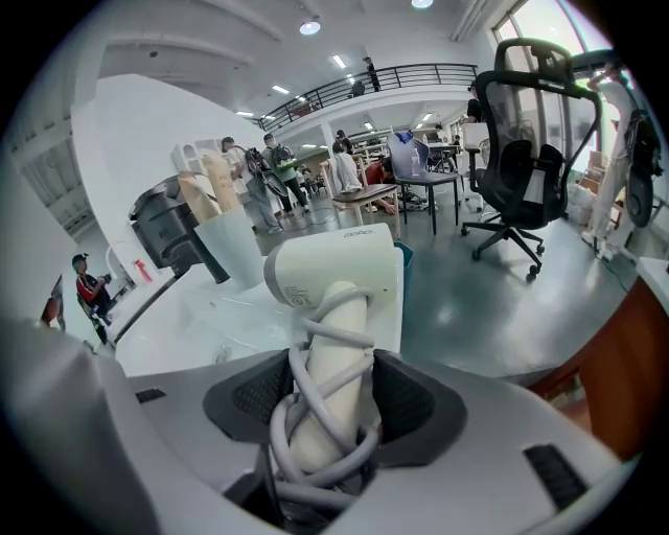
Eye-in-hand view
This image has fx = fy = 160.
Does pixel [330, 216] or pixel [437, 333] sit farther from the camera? Pixel [330, 216] is the more distant one.
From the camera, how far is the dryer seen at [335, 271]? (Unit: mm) Roughly 110 millimeters from the viewpoint.
